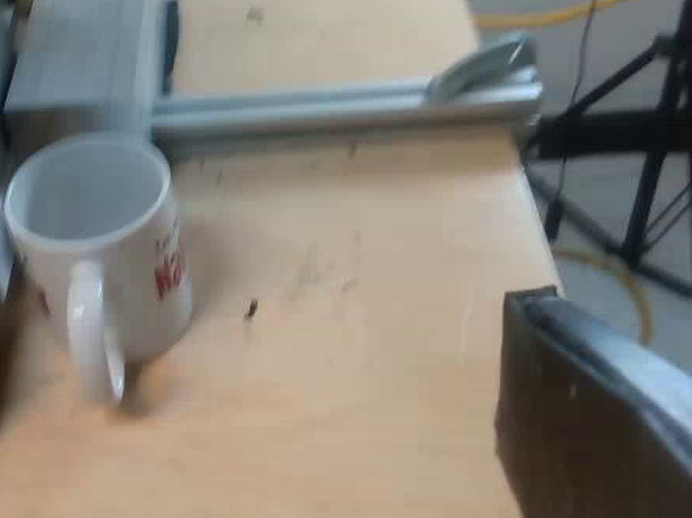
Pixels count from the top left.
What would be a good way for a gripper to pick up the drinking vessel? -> Grip it by the handle, keeping it upright.
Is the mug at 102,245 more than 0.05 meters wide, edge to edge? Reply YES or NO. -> YES
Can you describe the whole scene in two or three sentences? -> A slightly blurry view looks down on a light wooden surface with a few dark marks, where a white mug sits at the left near a silver metal rail. A dark gripper finger reaches in from the lower right. Beyond the surface's edge, black stand-like legs and a yellow cable or hose can be seen over a pale floor.
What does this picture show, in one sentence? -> A white mug with red lettering stands on a pale wooden work surface in front of a silver metal rail, with part of a dark gripper finger at the lower right.
